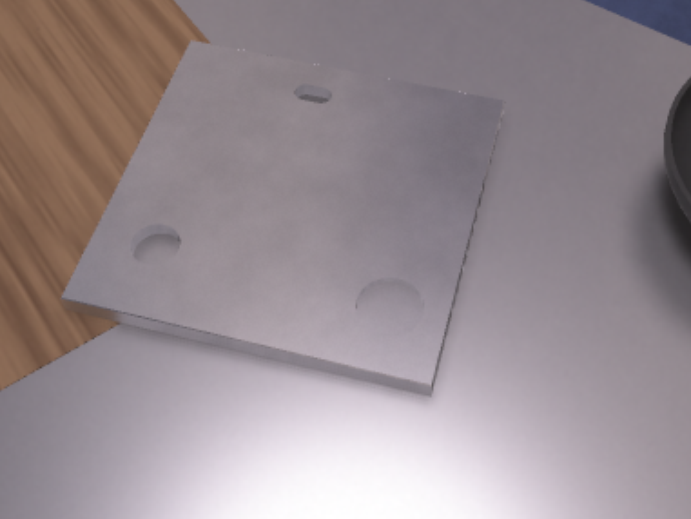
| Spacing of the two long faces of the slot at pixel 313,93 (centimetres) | 1.1 |
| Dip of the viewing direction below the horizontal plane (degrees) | 57 |
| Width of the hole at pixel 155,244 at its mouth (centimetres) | 2.3 |
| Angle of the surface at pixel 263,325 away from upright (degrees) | 90 |
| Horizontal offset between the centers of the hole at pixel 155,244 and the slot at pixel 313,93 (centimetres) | 11.5 |
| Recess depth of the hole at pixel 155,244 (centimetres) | 0.8 |
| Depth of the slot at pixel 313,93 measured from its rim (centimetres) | 0.8 |
